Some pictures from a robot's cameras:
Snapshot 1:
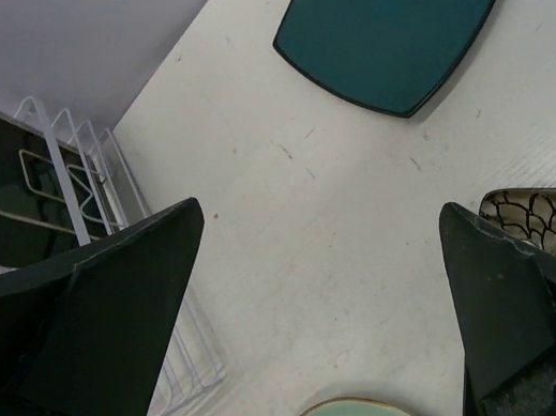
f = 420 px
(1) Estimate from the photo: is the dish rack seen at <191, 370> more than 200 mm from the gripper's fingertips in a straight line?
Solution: Yep.
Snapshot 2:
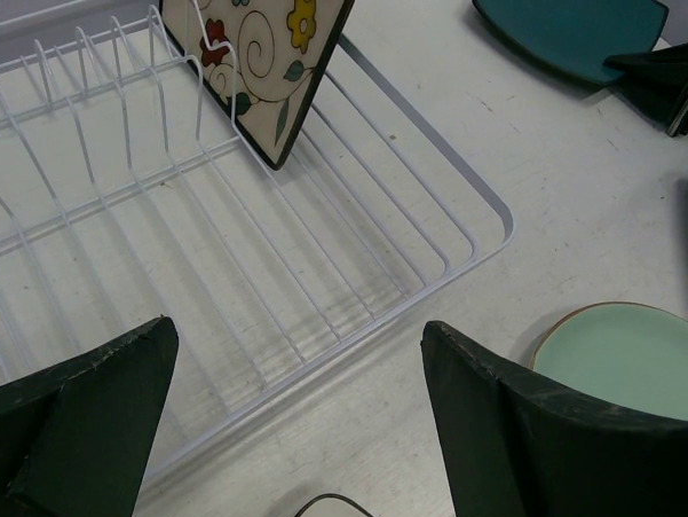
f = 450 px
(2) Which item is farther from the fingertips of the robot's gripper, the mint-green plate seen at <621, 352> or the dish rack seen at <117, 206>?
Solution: The mint-green plate.
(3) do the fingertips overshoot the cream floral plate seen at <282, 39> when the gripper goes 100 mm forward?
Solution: Nope.
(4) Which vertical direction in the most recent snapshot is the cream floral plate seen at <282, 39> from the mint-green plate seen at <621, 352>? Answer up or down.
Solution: Up.
